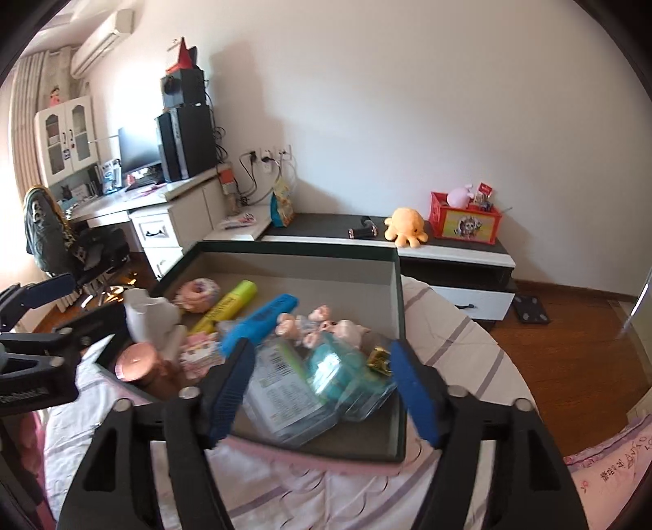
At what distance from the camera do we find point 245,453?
0.158m

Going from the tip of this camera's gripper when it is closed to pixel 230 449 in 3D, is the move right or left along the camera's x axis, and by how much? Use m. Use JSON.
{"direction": "left", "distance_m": 0.076}

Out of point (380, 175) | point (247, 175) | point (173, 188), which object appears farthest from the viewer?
point (247, 175)

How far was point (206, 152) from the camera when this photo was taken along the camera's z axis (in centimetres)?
108.7

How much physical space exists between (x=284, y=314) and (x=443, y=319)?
0.178m

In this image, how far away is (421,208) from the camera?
1.206m

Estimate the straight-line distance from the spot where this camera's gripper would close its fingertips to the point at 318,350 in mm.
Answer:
52

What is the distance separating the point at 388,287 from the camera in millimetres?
313

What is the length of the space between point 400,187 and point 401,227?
12.00 inches

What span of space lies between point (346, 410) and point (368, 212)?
1238mm

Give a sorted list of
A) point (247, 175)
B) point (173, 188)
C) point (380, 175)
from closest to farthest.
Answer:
1. point (173, 188)
2. point (380, 175)
3. point (247, 175)

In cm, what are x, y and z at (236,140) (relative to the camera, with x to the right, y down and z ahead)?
(-46.8, -76.3, 117.5)

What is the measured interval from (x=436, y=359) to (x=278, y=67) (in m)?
1.364

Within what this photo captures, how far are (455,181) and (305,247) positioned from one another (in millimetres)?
1134

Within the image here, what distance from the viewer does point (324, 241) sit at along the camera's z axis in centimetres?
107.5

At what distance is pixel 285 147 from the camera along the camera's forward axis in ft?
3.827

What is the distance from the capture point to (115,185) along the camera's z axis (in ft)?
4.658

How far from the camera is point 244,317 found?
28.4cm

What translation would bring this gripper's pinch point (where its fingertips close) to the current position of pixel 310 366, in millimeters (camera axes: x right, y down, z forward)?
(-10, 30, 54)

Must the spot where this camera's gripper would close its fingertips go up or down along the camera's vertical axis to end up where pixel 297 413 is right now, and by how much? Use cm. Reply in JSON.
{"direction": "down", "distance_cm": 5.8}

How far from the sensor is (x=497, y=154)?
92.7 centimetres

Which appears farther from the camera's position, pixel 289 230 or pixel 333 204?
pixel 333 204

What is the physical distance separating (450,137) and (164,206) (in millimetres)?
1349

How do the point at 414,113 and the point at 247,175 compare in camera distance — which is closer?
the point at 414,113

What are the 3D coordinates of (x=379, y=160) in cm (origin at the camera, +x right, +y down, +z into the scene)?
(28.7, -58.1, 111.5)

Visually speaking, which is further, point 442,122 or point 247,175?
point 247,175

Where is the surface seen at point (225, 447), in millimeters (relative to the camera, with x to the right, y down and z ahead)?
(-79, 139, 163)
